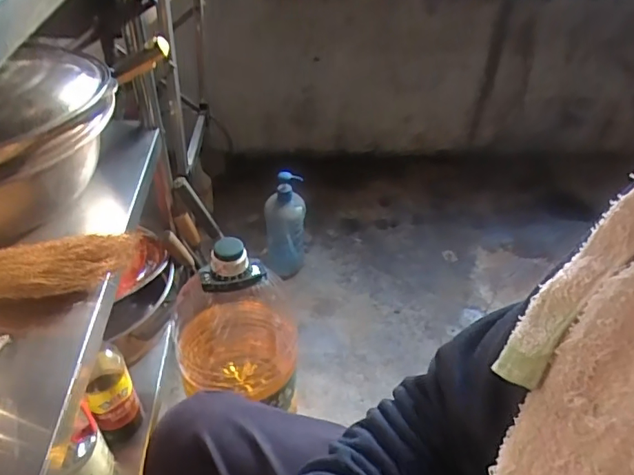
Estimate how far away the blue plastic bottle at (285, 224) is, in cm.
123.5
